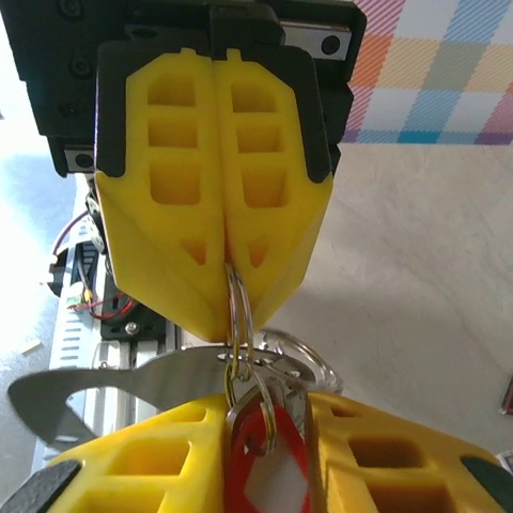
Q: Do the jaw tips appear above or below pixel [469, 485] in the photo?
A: above
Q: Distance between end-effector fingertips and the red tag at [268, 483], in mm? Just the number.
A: 16
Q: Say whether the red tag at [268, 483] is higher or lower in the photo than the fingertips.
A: lower
